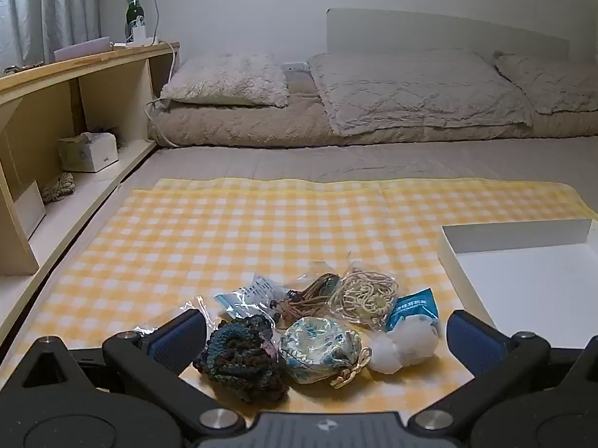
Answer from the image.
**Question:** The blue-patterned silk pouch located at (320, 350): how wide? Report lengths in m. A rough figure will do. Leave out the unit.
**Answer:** 0.09

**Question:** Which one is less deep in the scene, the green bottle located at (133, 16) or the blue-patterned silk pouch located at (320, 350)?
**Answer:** blue-patterned silk pouch

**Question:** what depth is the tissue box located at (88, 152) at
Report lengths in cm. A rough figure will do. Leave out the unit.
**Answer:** 72

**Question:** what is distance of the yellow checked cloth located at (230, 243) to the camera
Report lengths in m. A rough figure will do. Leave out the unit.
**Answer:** 0.56

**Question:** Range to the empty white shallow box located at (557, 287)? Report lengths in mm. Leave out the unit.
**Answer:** 444

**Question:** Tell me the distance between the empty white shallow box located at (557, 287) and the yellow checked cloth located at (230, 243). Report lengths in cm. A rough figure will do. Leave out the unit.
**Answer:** 50

